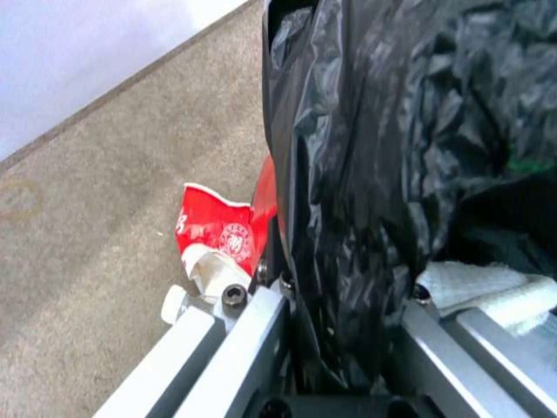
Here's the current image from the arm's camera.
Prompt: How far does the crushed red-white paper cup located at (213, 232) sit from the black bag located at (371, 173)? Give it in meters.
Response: 0.304

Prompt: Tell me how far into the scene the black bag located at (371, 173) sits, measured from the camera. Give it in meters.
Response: 0.067

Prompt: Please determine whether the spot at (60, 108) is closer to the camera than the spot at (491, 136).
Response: no

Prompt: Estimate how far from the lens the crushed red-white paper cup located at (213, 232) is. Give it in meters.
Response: 0.352

